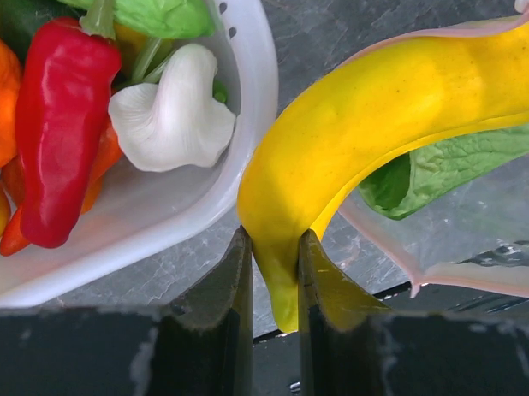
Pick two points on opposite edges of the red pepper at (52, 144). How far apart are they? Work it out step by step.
True size ≈ 14.1 cm
Edge pixels: (28, 239), (85, 15)
Apparent size = √((85 − 28)² + (239 − 15)²) = 231 px
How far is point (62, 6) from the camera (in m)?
0.211
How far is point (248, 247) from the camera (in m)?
0.122
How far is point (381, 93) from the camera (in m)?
0.112
